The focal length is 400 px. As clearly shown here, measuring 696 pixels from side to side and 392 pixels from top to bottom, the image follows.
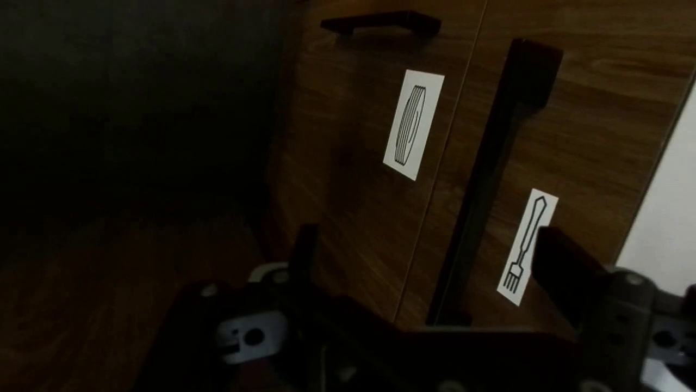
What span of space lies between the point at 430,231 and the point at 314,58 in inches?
16.08

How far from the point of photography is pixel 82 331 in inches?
14.80

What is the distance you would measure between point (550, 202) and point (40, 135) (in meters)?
0.877

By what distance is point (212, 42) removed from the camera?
80.9cm

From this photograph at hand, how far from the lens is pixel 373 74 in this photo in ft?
1.476

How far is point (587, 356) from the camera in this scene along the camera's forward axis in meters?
0.076

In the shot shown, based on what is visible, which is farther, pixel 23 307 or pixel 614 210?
pixel 23 307

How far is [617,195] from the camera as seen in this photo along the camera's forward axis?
20.4 centimetres

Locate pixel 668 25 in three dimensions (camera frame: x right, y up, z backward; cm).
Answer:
(15.1, 8.2, -19.0)

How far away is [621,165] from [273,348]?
19.3cm

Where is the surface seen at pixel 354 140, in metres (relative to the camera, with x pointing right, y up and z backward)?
(0.004, 0.069, -0.481)

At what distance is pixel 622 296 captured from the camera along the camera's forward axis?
10.3cm

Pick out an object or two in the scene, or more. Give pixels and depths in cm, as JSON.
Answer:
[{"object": "plate-labelled door", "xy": [348, 190], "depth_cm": 48.2}, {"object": "bar handle", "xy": [482, 184], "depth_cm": 25.5}]

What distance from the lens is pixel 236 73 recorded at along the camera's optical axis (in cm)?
84.1

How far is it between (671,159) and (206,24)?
0.819 meters

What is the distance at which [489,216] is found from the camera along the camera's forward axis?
0.279 m

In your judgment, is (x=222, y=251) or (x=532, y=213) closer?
(x=532, y=213)

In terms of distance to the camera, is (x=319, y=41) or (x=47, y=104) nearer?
(x=319, y=41)
